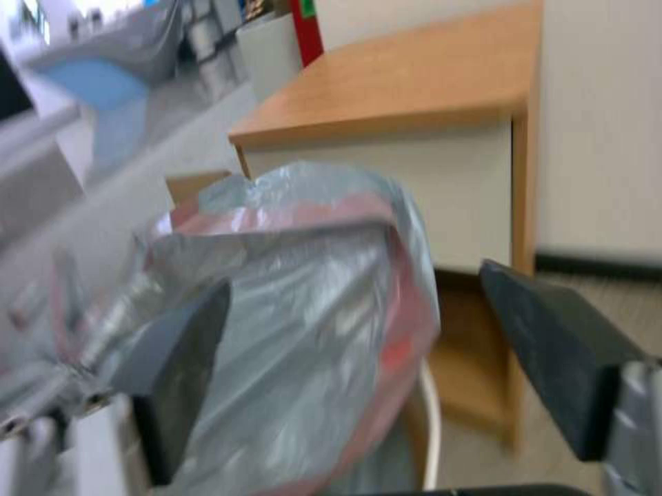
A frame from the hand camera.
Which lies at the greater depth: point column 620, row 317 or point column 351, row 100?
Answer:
Point column 620, row 317.
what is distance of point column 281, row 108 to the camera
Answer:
Roughly 20.4 inches.
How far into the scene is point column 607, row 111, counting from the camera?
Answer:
Roughly 23.2 inches.
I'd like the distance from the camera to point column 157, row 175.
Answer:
Roughly 82.7 inches.
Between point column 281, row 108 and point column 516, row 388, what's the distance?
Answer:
Roughly 18.9 inches.
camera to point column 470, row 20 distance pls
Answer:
Roughly 22.4 inches.
